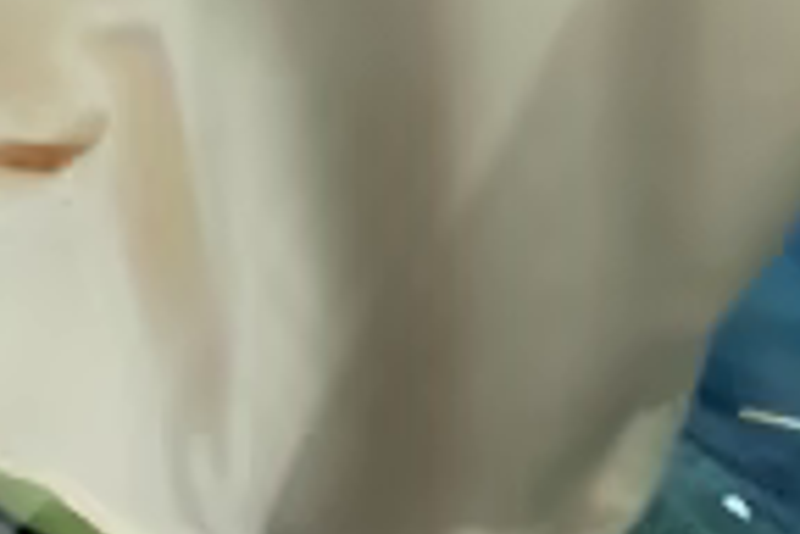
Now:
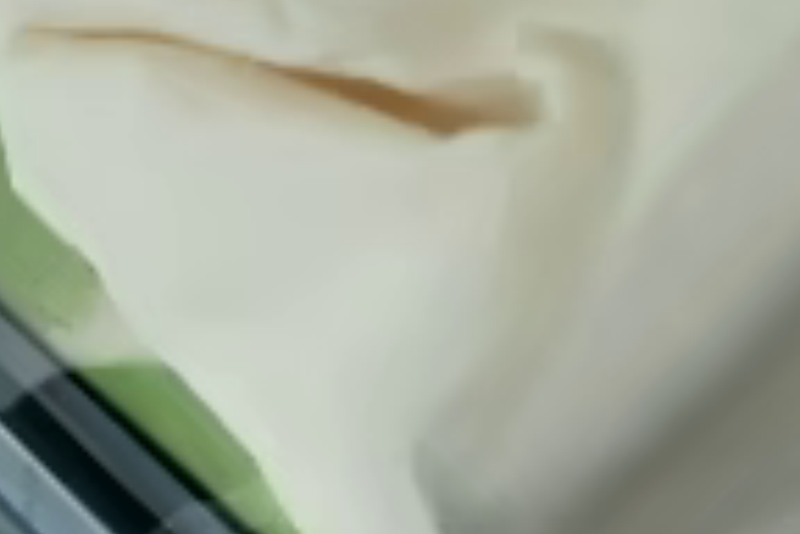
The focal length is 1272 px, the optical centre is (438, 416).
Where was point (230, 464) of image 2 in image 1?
out of view
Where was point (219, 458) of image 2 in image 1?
out of view
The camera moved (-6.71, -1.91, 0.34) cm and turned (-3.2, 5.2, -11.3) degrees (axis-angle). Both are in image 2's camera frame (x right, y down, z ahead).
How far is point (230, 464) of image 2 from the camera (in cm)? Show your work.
In image 1: out of view, so can't triangulate
Depth by eye ≈ 32.2 cm
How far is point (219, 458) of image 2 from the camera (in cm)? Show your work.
In image 1: out of view, so can't triangulate
Depth by eye ≈ 32.4 cm
